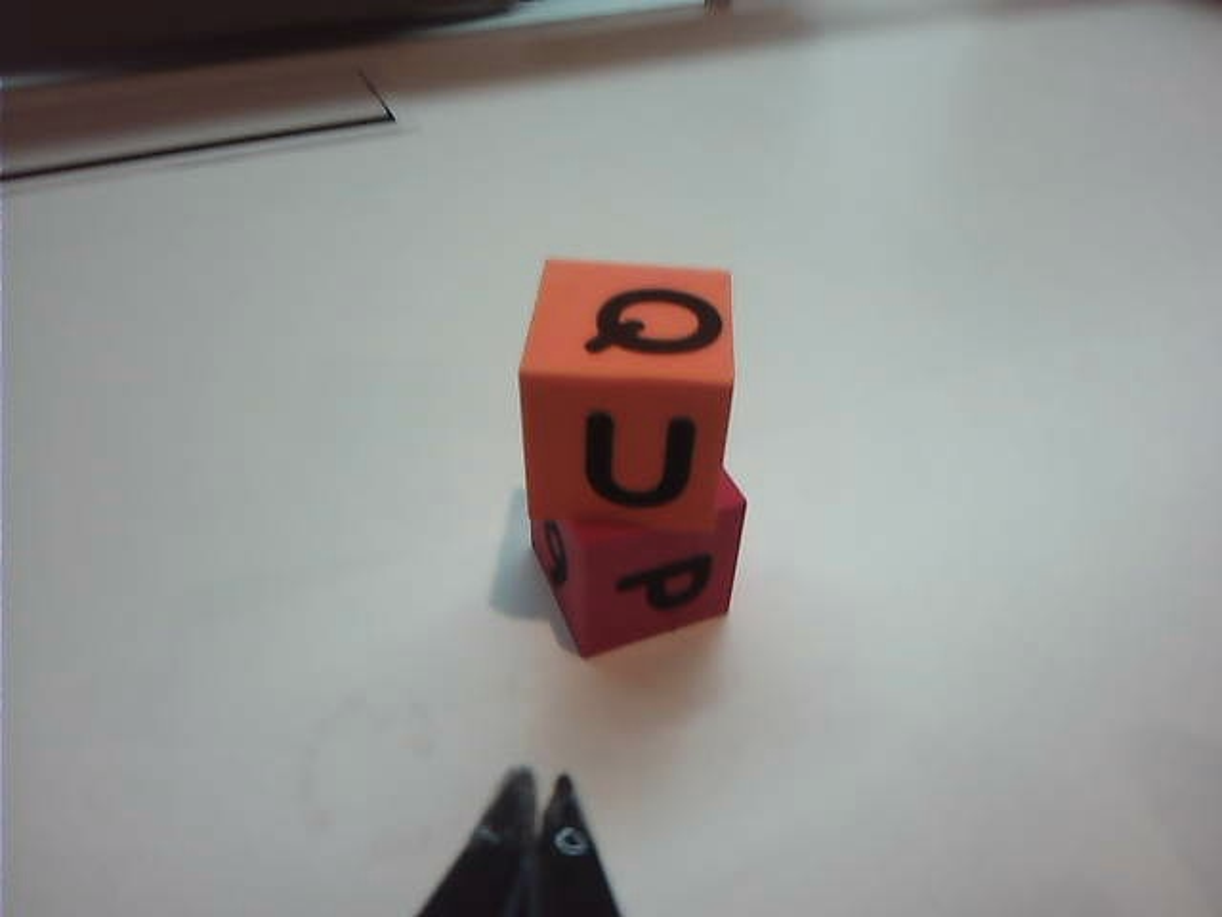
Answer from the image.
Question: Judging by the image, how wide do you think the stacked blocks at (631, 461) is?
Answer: approx. 5.3 cm

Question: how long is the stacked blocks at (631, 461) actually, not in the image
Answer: approx. 11.5 cm

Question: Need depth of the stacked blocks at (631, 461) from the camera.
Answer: approx. 22.4 cm

